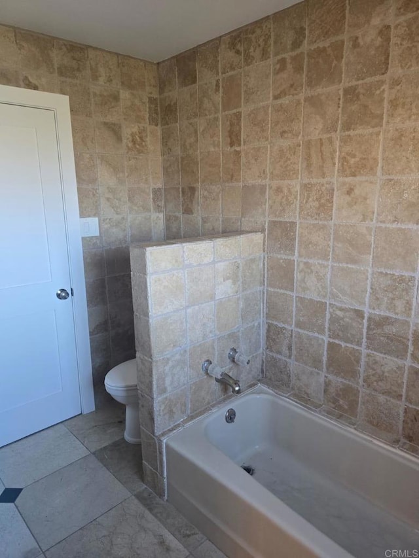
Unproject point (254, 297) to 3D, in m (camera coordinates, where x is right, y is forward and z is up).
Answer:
(0.25, 2.05, -0.11)

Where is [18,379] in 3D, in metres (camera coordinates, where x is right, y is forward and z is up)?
(-1.12, 2.17, -0.59)

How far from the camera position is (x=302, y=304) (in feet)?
6.24

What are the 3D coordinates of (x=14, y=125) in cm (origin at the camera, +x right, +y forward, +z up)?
(-103, 195, 81)

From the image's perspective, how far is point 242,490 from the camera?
138 cm

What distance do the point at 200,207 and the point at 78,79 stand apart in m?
1.01

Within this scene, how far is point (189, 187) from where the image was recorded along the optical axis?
2375 millimetres

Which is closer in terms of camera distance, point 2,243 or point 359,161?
point 359,161

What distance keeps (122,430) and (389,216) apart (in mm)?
1911

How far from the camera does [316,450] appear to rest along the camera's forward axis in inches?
71.9

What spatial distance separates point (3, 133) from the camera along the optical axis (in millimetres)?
1926

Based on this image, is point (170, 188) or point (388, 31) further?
point (170, 188)

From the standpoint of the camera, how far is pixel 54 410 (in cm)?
234

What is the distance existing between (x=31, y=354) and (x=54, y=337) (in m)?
0.15

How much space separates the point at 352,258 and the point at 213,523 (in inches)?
50.2

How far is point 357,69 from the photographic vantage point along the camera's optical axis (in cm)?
153

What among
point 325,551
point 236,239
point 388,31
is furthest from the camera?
point 236,239

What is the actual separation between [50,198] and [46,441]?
143cm

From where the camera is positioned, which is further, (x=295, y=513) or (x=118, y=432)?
(x=118, y=432)

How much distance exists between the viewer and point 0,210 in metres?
1.95

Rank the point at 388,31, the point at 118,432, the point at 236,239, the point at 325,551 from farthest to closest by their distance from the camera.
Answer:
the point at 118,432, the point at 236,239, the point at 388,31, the point at 325,551

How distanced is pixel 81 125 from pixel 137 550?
2176 millimetres

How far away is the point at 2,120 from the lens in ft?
6.28
